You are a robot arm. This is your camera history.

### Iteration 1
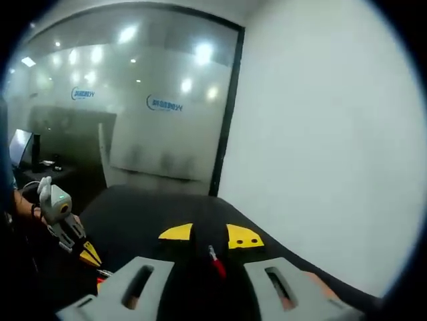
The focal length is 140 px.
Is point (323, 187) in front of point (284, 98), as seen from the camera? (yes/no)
yes
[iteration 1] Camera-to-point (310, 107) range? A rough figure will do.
39 cm
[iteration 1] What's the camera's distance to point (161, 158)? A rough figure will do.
86 cm

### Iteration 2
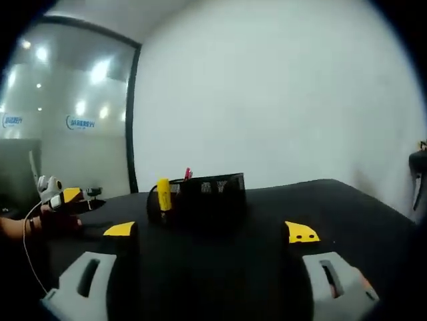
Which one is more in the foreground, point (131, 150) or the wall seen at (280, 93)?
the wall seen at (280, 93)
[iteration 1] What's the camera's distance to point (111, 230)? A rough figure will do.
29 cm
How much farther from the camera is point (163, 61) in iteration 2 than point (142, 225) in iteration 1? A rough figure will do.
49 cm
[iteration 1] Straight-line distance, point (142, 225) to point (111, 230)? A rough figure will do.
11 cm
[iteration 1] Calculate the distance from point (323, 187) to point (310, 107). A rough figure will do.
28 cm
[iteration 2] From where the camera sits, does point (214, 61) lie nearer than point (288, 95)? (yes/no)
no
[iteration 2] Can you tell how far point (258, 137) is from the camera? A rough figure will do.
59 cm
